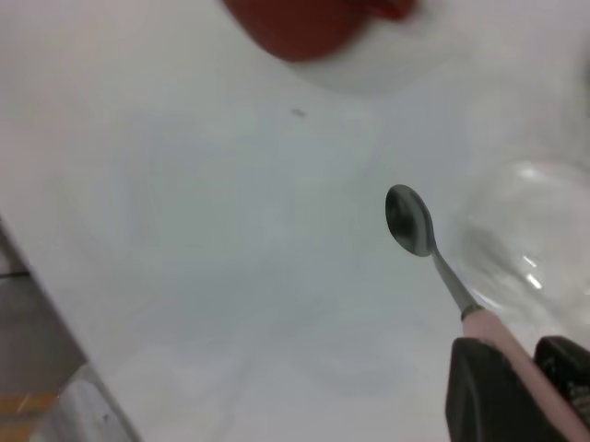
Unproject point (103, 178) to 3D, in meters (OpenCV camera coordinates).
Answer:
(-0.150, -0.039, 0.453)

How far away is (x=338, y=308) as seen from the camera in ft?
1.110

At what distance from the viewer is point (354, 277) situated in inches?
13.26

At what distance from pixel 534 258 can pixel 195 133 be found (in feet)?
0.806

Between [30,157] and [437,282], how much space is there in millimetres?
375

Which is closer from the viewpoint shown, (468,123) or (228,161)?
(468,123)

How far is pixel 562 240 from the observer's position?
0.288 meters

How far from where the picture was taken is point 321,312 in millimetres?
343

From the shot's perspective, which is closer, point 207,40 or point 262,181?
point 262,181

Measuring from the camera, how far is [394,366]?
317mm

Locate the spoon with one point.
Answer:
[432, 252]

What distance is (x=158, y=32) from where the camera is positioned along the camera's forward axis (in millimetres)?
451

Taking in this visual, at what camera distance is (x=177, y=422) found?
1.243 feet

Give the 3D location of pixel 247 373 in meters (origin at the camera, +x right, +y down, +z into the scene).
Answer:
(-0.027, 0.095, 0.360)

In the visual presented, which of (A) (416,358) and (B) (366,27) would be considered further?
(B) (366,27)

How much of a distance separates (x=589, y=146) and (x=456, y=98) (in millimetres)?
76

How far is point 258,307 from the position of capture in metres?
0.364

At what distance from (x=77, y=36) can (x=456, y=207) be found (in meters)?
0.369
